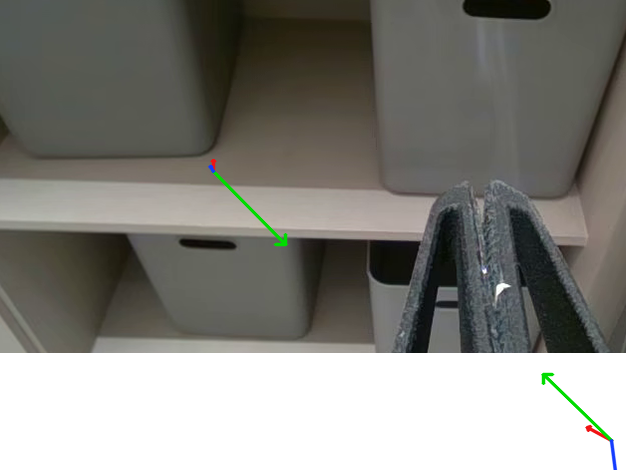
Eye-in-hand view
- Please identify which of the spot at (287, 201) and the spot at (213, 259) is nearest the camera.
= spot at (287, 201)
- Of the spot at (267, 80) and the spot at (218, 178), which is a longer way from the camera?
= spot at (267, 80)
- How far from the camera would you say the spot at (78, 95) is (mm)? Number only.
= 781
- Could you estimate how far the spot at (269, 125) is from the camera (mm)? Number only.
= 891
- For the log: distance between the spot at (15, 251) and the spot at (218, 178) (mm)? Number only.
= 294
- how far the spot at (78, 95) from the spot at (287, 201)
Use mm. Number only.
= 253
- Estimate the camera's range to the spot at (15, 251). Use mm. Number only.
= 912
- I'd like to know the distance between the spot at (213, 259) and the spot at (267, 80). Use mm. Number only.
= 265
